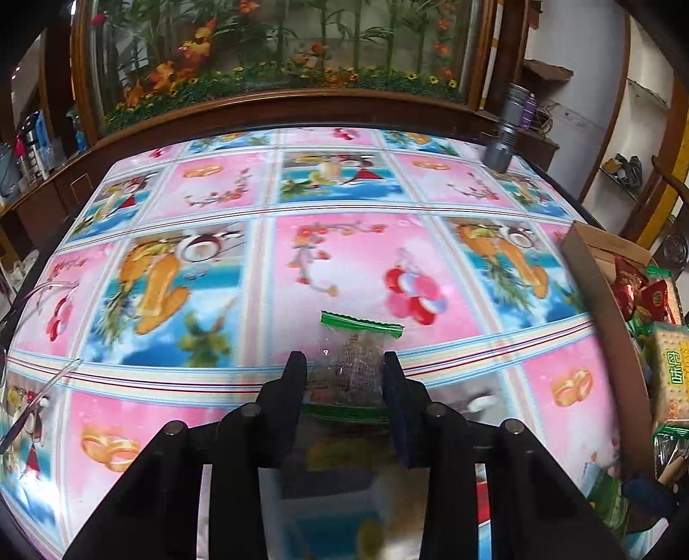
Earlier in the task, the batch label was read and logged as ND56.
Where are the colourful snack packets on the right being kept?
In the open cardboard box
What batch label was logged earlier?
The batch label logged earlier was ND56.
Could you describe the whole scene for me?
A black two-fingered gripper is at a clear packet with green edges, over a table covered in a pink and blue patterned cloth. An open cardboard box of snack packets sits on the right, and a dark cylindrical object stands near the far right corner. Behind the table is a wood-framed panel showing flowers and green stems.
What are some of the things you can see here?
Patterned tablecloth, gripper, small packet, cardboard box, snack packets, dark cylinder
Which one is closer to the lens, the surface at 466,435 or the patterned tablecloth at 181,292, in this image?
That's the surface at 466,435.
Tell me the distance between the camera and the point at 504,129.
0.292 m.
